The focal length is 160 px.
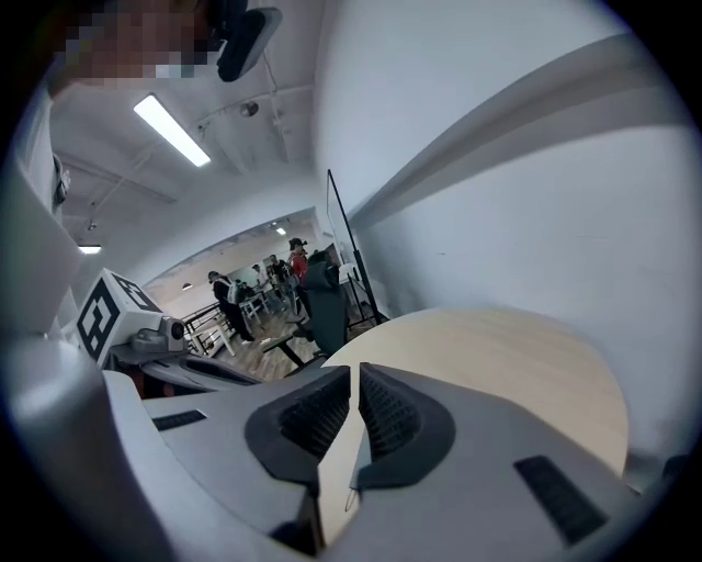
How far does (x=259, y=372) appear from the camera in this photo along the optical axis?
226.5 cm

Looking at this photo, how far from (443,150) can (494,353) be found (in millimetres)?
967

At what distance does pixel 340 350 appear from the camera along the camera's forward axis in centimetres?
86.1

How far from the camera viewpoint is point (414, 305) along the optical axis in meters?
1.73

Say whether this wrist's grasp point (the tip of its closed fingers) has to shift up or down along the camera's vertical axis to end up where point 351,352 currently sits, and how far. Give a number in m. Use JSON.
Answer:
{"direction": "down", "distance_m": 0.325}

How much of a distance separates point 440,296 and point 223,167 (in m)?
4.49

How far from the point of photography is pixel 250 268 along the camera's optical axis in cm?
472.5

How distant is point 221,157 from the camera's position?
2.26 meters

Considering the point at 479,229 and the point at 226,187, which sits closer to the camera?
the point at 479,229

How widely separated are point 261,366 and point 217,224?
3125mm

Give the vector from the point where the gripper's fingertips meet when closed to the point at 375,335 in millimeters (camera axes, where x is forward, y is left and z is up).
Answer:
(798, -132, -263)

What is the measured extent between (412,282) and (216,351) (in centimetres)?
490.8

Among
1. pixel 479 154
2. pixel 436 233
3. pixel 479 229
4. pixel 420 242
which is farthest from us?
pixel 420 242

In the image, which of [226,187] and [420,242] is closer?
[420,242]

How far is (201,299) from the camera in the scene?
13.517ft

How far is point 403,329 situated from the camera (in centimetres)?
86.2

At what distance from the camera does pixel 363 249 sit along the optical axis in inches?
106.23

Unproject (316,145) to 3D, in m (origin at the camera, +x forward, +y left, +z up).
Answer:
(2.418, 0.652, 2.361)

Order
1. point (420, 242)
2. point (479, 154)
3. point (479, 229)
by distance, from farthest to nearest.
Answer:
point (420, 242) > point (479, 229) > point (479, 154)

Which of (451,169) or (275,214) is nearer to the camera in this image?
(451,169)

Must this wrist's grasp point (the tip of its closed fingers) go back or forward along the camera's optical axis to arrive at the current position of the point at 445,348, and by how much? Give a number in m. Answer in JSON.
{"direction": "forward", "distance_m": 0.494}

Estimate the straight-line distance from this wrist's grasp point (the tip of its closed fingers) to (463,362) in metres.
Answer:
0.61

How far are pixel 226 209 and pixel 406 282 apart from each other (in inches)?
155.81

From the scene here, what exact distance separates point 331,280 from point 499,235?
1.02 metres

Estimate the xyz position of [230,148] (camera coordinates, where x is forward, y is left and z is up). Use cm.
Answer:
(208.4, 218.6, 233.2)

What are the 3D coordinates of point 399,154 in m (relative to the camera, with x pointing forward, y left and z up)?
(0.836, -0.277, 0.750)

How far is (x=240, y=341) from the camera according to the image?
396.1cm
